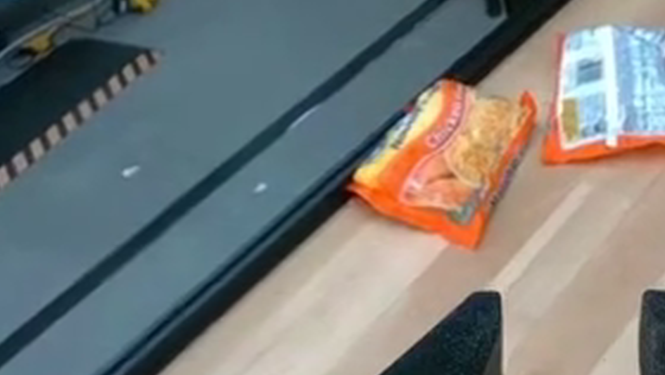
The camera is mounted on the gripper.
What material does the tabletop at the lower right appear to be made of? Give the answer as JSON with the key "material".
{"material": "wood"}
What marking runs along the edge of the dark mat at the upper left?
Light and dark stripes
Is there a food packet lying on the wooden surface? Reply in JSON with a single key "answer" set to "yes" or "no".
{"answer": "yes"}
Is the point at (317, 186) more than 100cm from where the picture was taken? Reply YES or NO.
NO.
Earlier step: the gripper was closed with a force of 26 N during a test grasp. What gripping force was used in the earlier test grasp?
The test grasp used a force of 26 N.
